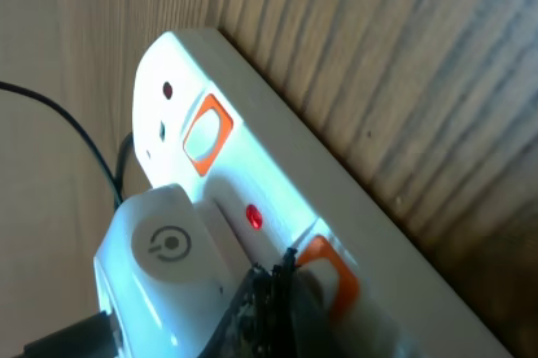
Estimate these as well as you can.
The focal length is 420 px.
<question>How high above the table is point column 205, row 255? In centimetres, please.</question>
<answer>approx. 4.1 cm</answer>
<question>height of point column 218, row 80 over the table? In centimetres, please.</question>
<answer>approx. 1.7 cm</answer>
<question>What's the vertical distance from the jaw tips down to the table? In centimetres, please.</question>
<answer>approx. 3.0 cm</answer>
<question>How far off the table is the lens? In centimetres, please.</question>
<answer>approx. 7.7 cm</answer>
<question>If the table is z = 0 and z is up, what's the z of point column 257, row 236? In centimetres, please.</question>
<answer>approx. 2.6 cm</answer>
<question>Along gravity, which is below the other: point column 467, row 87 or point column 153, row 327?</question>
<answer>point column 467, row 87</answer>
